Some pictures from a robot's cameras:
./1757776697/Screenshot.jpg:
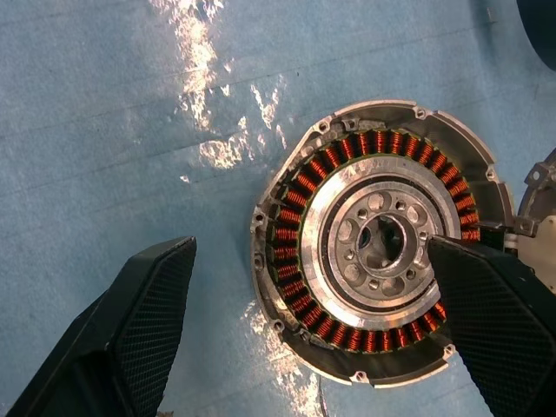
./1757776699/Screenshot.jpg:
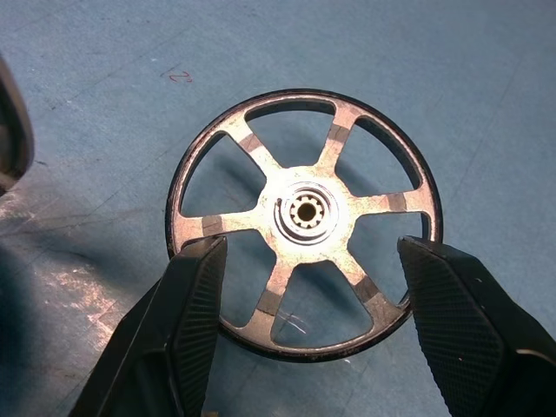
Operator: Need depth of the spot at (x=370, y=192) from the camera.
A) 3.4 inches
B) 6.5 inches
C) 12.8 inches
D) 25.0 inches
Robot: B
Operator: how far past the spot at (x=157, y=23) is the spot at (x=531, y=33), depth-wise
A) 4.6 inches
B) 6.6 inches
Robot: A
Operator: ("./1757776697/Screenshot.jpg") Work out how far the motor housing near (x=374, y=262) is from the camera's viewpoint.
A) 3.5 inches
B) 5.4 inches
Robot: B
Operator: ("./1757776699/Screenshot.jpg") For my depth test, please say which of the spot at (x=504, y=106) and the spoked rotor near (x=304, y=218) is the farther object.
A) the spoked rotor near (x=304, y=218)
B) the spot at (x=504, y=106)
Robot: B
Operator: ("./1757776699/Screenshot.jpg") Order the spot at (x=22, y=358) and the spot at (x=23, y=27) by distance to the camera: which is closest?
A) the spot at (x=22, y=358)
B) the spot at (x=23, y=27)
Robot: A
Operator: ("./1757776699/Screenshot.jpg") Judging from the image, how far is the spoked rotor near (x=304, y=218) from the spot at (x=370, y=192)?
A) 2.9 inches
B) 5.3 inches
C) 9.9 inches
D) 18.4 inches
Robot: A
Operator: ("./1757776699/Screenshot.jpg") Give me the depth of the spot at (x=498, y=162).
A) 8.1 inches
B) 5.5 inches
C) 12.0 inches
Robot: A
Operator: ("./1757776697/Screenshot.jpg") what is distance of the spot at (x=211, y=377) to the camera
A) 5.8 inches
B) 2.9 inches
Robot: A
